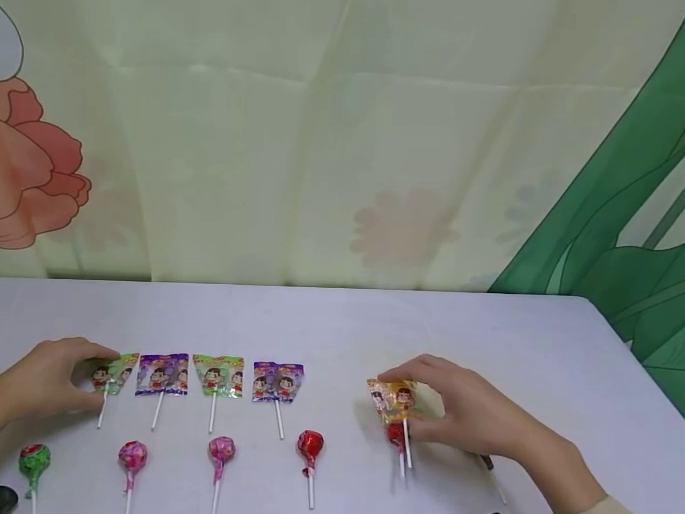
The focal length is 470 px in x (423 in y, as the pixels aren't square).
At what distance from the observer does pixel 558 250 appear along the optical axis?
2.393 feet

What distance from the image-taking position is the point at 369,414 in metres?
0.529

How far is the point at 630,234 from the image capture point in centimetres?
80.0

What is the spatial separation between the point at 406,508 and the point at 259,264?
38.2cm

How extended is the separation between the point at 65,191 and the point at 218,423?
0.365 meters

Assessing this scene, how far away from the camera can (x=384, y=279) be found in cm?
72.6

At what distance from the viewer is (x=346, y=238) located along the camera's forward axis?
0.657 metres

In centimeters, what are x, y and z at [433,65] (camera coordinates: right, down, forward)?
(9.0, -21.7, 52.2)

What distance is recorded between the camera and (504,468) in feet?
1.658

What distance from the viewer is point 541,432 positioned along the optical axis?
16.05 inches

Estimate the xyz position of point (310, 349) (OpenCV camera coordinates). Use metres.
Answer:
(-0.042, 0.131, 0.592)

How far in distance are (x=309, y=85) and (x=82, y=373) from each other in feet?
1.412

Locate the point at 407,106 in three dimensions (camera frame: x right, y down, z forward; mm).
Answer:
(68, -182, 551)

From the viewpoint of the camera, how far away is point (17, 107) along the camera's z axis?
1.553ft

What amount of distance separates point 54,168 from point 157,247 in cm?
15.9

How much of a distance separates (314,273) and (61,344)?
36.3 cm

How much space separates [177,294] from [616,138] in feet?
1.929

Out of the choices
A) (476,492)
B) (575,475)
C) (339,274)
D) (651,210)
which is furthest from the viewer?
(651,210)

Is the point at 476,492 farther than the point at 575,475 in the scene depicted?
Yes

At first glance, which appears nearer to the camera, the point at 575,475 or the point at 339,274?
the point at 575,475

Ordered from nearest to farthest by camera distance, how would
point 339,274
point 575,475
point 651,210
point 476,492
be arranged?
1. point 575,475
2. point 476,492
3. point 339,274
4. point 651,210

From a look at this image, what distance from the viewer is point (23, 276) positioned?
0.607 m

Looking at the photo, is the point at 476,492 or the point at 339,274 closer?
the point at 476,492
